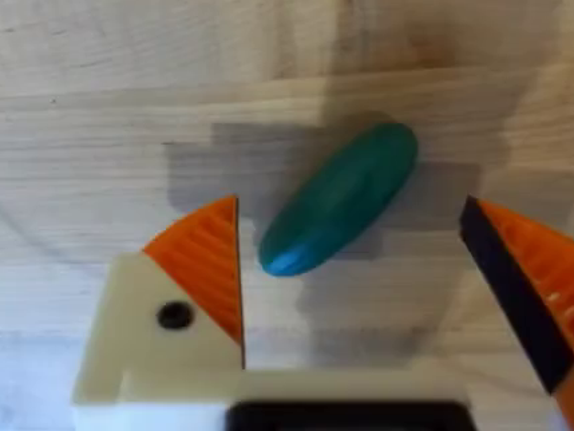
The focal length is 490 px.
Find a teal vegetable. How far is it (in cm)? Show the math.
Pixel: (337, 204)
Edges: (268, 272), (410, 130)
Apparent size = √((410 − 268)² + (272 − 130)²) = 201 px
True size ≈ 8.7 cm
Depth = focal length × true size ÷ apparent size = 490 × 8.7 ÷ 201 = 21.2 cm
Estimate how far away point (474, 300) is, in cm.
24.7
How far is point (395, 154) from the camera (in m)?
0.191
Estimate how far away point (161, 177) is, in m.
0.232
